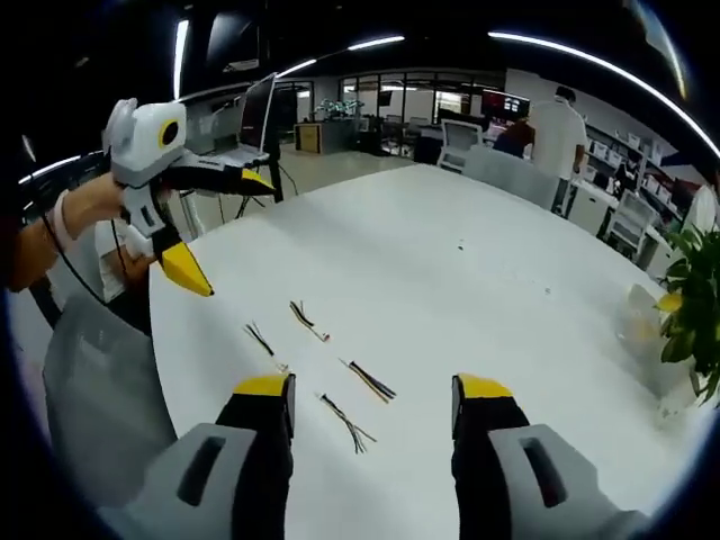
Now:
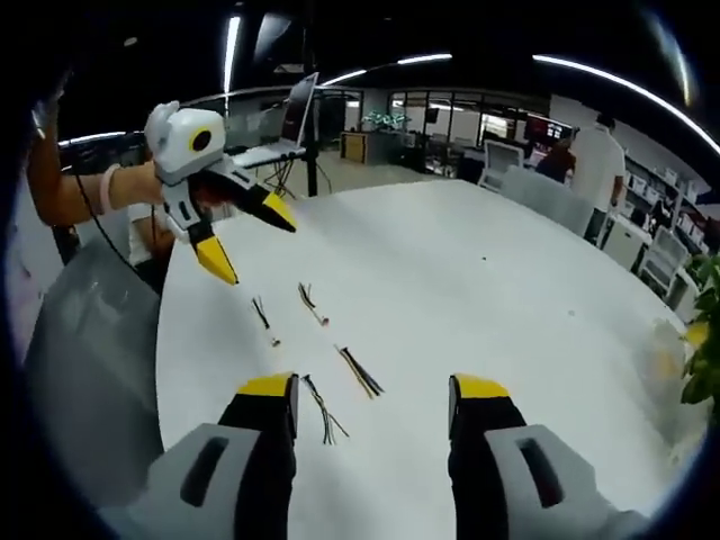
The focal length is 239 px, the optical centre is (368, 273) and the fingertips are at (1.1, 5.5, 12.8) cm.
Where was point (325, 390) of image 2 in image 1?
[343, 404]
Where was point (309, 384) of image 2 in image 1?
[327, 401]
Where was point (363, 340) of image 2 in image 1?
[365, 348]
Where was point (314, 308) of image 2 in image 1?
[313, 327]
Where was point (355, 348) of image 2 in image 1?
[362, 360]
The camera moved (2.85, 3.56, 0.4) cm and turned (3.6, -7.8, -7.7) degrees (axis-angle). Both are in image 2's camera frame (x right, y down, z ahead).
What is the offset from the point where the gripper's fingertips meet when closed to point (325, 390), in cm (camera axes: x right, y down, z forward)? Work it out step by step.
Match in image 1: (343, 404)
Lens distortion: large, but it mostly cancels out here
With the camera's turn undone = (343, 404) rotated by (-3.6, 7.8, 7.7) degrees = (356, 420)
Parallax in x = 356 - 325 = 31 px
Pixels from centre = 356 - 368 = -12 px
Depth = (focal length × move right - pixels from centre × move ahead) / parallax = (239 × 2.85 - (-12) × 0.4) / 31 = (681.15 - (-4.8)) / 31 = 685.95 / 31 = 22.1 cm
Right of the camera ≈ -4.4 cm
Down from the camera ≈ 12.1 cm
Offset = (right, down, depth) - fingertips = (-4.4, 12.1, 22.1) - (1.1, 5.5, 12.8) = (-5.5, 6.6, 9.3) cm
Between the fingers? no
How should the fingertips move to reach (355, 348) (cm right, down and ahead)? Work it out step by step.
Match in image 1: (362, 360)
Lens distortion: small
With the camera's turn undone = (362, 360) rotated by (-3.6, 7.8, 7.7) degrees = (382, 378)
Parallax in y = 378 - 348 = 30 px
Pixels from centre = 378 - 273 = 105 px
Depth = (focal length × move down - pixels from centre × move ahead) / parallax = (239 × 3.56 - 105 × 0.4) / 30 = (850.84 - 42) / 30 = 808.84 / 30 = 27.0 cm
Right of the camera ≈ -1.5 cm
Down from the camera ≈ 8.9 cm
Offset = (right, down, depth) - fingertips = (-1.5, 8.9, 27.0) - (1.1, 5.5, 12.8) = (-2.6, 3.4, 14.2) cm
Between the fingers? no
